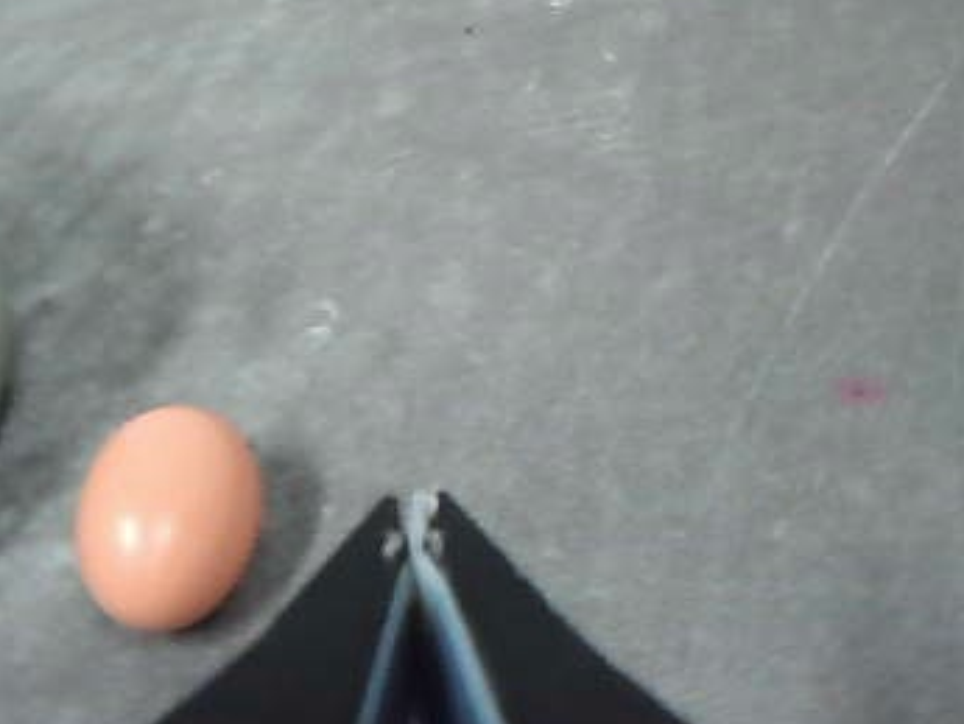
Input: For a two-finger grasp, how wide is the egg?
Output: 1.7 inches.
